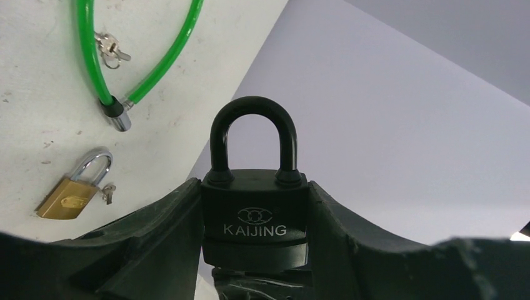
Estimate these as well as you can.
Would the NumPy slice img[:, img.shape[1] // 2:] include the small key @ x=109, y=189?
no
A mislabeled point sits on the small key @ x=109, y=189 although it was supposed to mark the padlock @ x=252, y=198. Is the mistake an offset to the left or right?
left
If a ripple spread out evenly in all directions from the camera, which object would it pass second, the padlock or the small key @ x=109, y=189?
the small key
